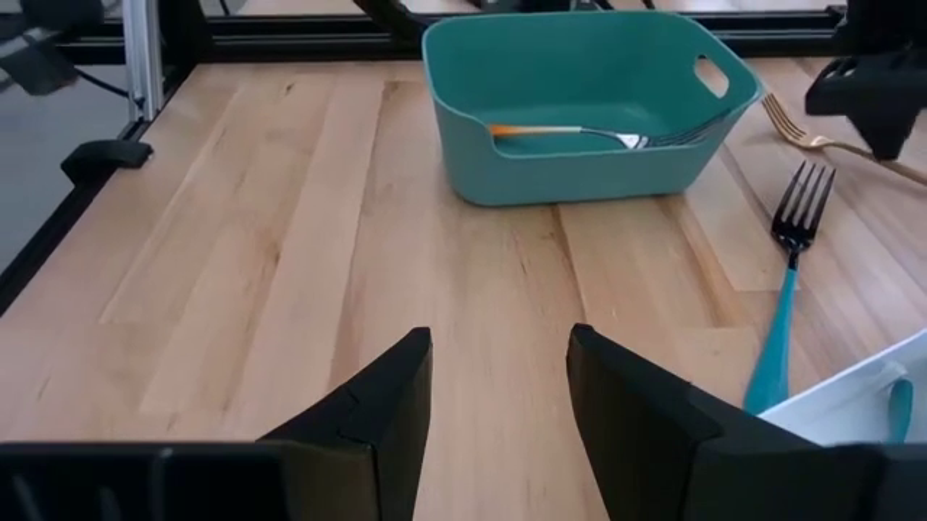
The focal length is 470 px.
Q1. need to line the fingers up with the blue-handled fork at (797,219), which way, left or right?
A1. Right, that's it.

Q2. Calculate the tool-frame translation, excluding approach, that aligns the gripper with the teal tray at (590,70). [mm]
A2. To line the gripper up with the teal tray at (590,70) in its own frame, it should move 92mm to the right and 69mm up.

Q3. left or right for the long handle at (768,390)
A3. Right for the long handle at (768,390).

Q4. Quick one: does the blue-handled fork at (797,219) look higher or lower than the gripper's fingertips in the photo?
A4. In the photo, the blue-handled fork at (797,219) appears higher than the gripper's fingertips.

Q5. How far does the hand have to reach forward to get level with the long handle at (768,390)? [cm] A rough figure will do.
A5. Something like 10cm.

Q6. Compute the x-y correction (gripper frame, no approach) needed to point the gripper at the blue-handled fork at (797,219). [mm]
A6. Move 219mm to the right and 28mm down.

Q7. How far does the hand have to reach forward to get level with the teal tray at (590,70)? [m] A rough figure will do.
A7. Around 0.31m forward.

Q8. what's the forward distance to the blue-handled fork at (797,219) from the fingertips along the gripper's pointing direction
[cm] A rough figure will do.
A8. Something like 21cm.

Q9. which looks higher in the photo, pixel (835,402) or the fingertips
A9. In the photo, the fingertips appear higher than pixel (835,402).

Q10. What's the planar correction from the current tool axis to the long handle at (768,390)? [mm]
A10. Move the gripper 143mm to the right and 85mm down.

